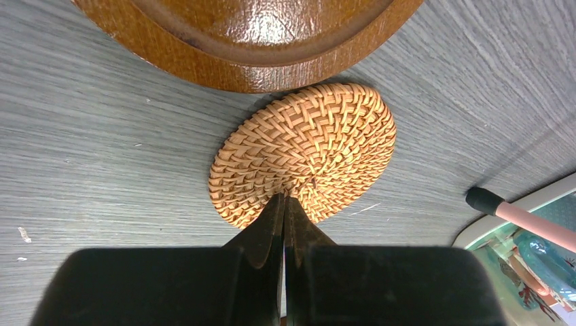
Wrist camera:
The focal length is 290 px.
the woven tan coaster seen at 306,159 compared to the glossy brown coaster seen at 244,33, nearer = the glossy brown coaster
farther from viewpoint the spot at pixel 169,150 vs the spot at pixel 166,240 = the spot at pixel 166,240
the spot at pixel 155,233 z-depth = 14.6cm
farther from lens, the spot at pixel 432,166 or the spot at pixel 115,227 = the spot at pixel 432,166
distant one of the spot at pixel 217,59, the spot at pixel 198,142 = the spot at pixel 198,142
range the spot at pixel 198,142 to the woven tan coaster seen at 306,159 = 4.8cm
